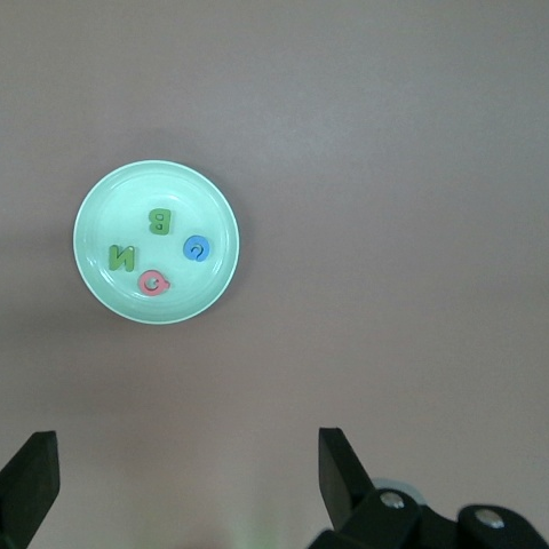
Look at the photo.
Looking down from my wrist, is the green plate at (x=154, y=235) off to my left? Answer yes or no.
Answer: Yes
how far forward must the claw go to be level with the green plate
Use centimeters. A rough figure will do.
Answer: 40 centimetres
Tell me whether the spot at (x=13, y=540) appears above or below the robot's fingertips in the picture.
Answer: Below
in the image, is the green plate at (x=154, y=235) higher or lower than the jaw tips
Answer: Higher
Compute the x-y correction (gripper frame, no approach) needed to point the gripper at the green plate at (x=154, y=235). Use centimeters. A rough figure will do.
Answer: 6 centimetres to the left / 7 centimetres up
